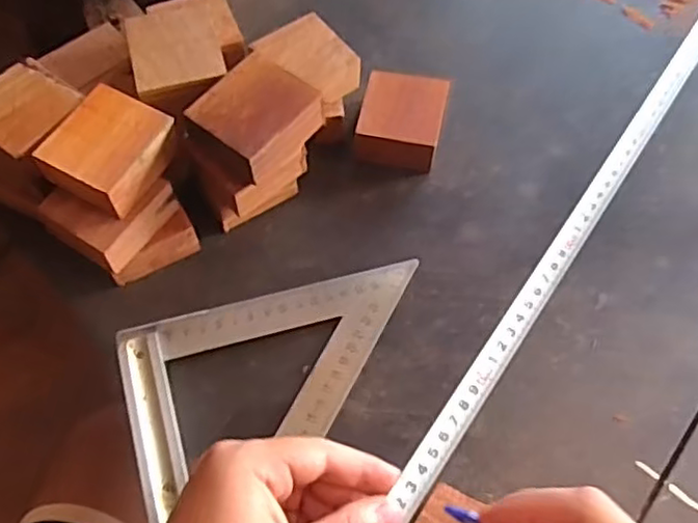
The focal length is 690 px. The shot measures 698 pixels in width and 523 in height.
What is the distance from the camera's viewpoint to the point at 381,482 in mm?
322

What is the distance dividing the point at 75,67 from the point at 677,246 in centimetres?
43.1

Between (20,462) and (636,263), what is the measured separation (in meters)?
1.175

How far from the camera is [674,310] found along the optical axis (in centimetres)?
43.5

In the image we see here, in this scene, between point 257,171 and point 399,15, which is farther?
point 399,15

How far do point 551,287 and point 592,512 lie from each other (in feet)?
0.492

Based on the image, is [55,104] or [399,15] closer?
[55,104]

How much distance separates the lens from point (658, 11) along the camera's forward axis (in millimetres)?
559

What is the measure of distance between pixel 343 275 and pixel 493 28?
0.801 ft

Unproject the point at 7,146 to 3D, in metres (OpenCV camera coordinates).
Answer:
(-0.196, -0.065, 0.386)

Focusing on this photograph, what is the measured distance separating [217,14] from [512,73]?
0.719 ft

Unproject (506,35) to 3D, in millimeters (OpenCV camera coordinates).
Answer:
(120, -174, 539)

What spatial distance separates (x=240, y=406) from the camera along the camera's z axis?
40.6 cm

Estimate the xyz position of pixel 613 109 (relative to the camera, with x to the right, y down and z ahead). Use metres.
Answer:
(0.188, -0.108, 0.502)

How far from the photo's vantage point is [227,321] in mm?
417

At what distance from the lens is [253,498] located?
0.288 metres

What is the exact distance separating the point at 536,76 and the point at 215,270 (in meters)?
0.279

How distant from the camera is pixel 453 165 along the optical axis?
0.484 metres

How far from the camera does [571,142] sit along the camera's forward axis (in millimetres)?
487

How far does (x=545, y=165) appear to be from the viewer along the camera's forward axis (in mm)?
479
